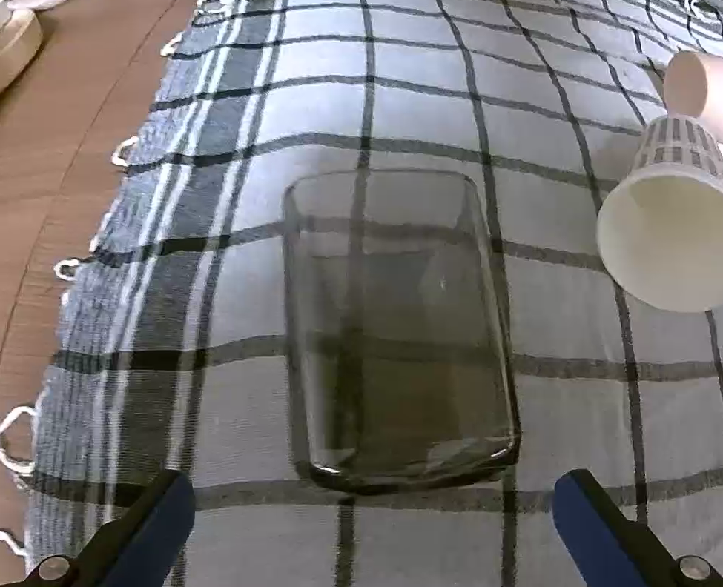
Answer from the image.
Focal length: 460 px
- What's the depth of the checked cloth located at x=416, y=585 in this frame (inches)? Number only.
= 5.1
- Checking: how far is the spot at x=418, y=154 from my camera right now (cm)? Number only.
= 21.6
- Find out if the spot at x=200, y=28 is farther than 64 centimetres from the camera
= No.
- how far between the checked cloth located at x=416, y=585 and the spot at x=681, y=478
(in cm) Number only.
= 12.1
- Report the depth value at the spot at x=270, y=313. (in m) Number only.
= 0.175
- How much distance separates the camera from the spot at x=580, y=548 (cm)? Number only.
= 8.2
